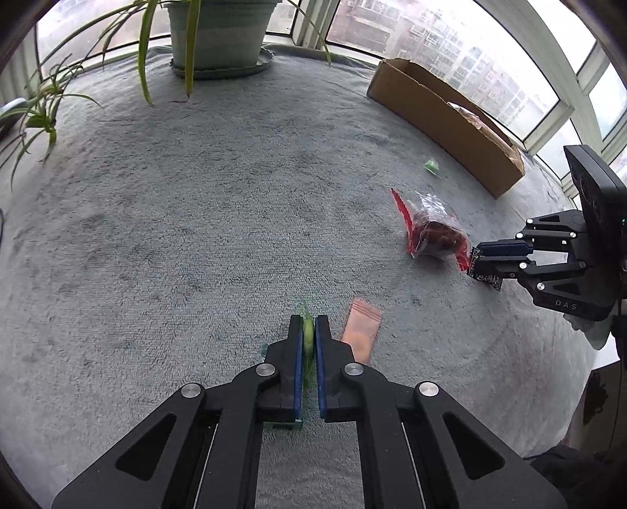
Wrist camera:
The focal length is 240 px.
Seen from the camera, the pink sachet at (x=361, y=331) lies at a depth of 0.135 metres.
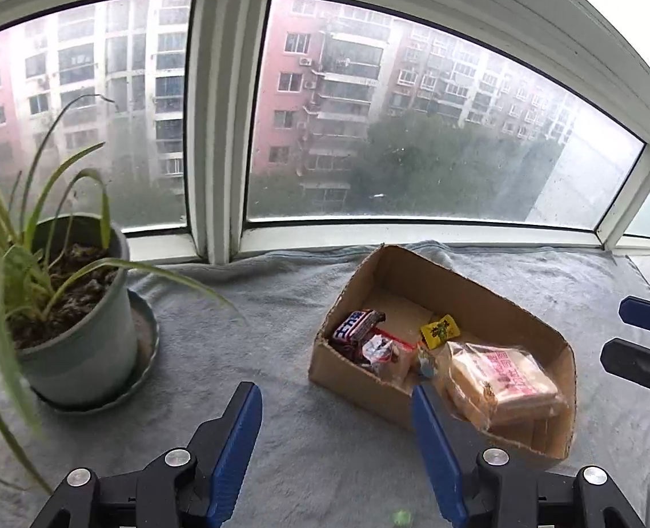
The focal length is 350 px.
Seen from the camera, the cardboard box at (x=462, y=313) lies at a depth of 0.388 metres.
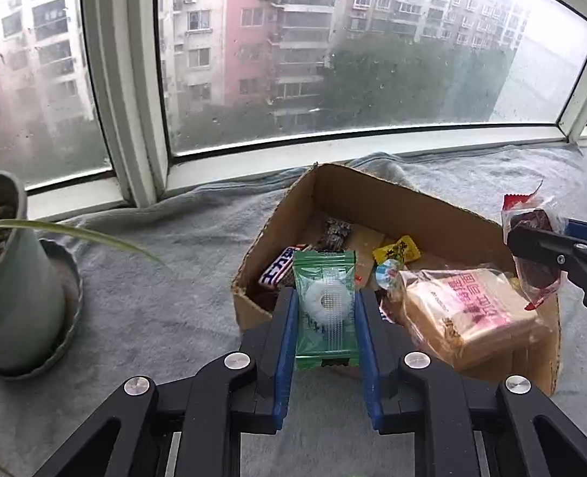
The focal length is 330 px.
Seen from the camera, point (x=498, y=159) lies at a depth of 0.476 metres.
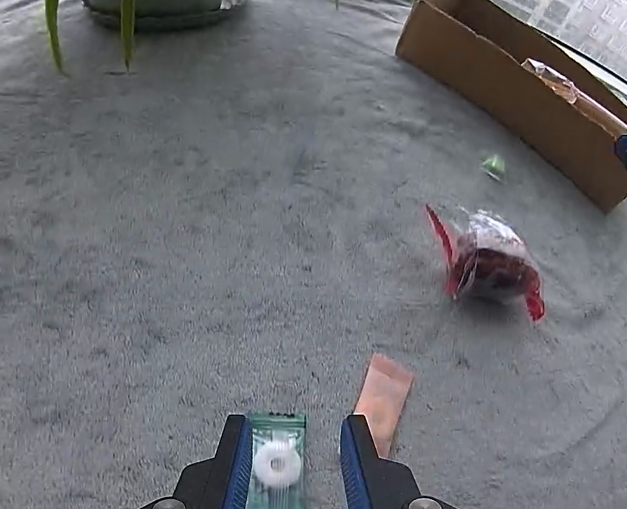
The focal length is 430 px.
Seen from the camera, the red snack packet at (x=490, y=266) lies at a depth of 0.204 metres.
